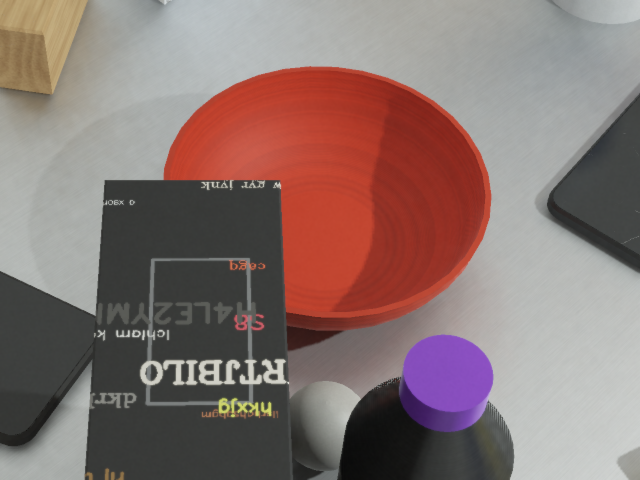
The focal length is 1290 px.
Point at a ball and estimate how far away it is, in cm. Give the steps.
Pixel: (320, 423)
Edge pixels: (304, 465), (330, 382)
Span in pixels = √((330 - 304)² + (465 - 382)²) = 87 px
True span ≈ 3.8 cm
Distance = focal length × true span / span in pixels = 1290 × 3.8 / 87 = 56.3 cm
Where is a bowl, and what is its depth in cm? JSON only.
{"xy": [348, 187], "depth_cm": 68.5}
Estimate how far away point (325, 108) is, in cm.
68.7
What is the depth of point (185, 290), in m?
0.430
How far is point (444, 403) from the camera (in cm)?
42.0
